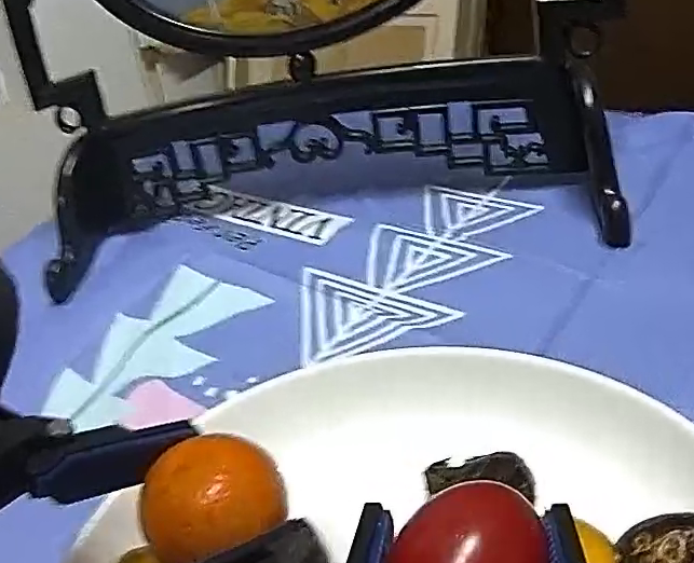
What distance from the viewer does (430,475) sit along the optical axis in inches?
8.30

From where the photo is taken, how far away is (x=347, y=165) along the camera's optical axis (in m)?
0.457

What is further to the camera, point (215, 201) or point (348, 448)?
point (215, 201)

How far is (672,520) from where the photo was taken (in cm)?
18.3

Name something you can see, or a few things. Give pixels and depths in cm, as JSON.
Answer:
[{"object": "orange mandarin", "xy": [214, 498], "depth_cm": 16.8}, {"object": "white plate", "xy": [357, 399], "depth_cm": 26.3}]

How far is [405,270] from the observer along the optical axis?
0.384 meters

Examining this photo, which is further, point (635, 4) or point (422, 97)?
point (635, 4)

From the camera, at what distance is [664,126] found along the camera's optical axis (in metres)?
0.480

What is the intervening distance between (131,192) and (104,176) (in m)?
0.025

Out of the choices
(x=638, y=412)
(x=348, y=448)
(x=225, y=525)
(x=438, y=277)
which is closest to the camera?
(x=225, y=525)

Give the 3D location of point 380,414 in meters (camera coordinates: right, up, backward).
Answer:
(0.013, -0.053, -0.261)

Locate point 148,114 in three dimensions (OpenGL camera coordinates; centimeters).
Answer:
(-14.2, 11.8, -44.5)

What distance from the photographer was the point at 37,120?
1274 millimetres

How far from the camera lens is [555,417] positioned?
9.40 inches

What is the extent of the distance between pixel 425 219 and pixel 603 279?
0.128 meters

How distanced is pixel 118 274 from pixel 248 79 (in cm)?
110.1

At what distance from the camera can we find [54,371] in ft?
1.224

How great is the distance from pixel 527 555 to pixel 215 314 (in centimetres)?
30.3
